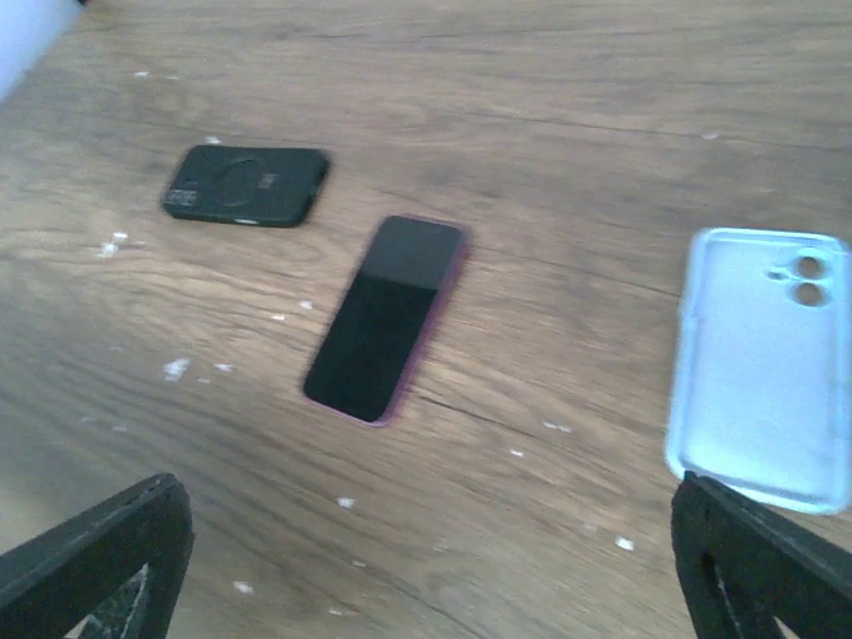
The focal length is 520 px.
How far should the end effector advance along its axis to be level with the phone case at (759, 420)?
Roughly 0.149 m.
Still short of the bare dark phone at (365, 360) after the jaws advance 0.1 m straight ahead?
Yes.
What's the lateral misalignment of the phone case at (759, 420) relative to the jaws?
Best guess: 0.170 m right.
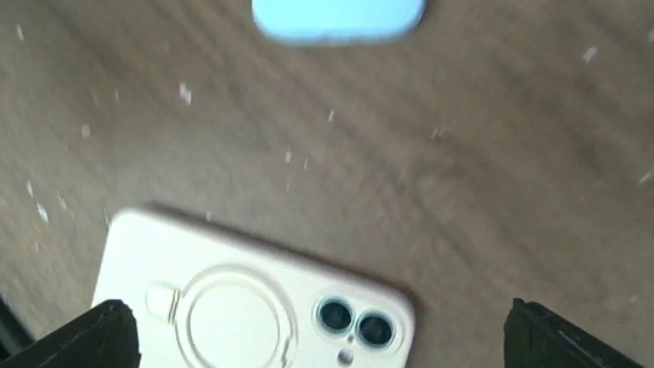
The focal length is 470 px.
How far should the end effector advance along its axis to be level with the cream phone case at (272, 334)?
Roughly 0.084 m.
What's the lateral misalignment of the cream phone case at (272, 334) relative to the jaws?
Best guess: 0.021 m left.
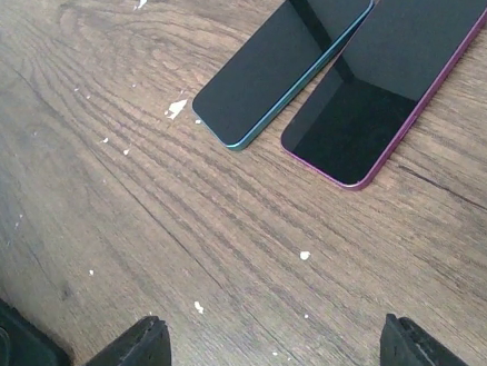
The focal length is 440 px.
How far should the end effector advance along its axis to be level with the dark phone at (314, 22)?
Roughly 0.267 m.
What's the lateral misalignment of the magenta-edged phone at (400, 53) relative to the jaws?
Best guess: 0.078 m right.
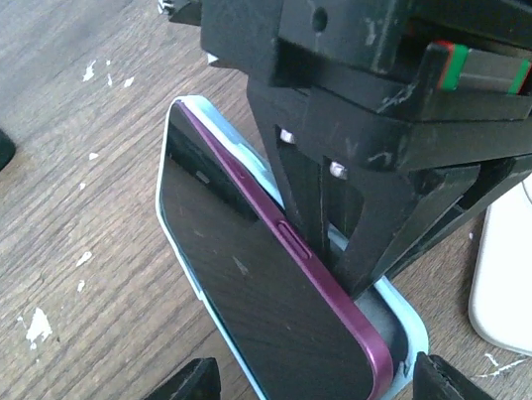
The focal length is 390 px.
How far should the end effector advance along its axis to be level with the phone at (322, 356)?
Roughly 0.023 m.
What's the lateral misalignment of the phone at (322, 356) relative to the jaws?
Best guess: 0.002 m right.
